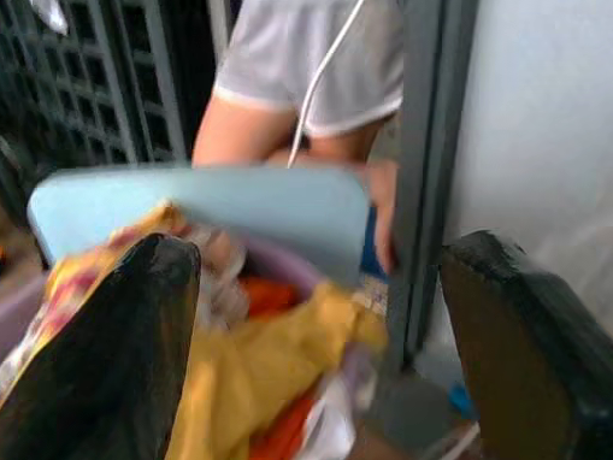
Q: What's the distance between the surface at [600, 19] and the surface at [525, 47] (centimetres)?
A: 8.9 cm
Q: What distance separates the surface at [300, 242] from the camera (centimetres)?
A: 54.3 cm
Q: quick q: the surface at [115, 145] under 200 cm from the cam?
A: yes
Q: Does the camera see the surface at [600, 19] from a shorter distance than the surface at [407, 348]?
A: yes
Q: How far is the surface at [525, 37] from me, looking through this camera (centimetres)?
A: 65.5 cm
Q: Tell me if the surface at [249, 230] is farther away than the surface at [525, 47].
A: no
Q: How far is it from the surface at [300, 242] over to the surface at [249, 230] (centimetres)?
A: 5.8 cm
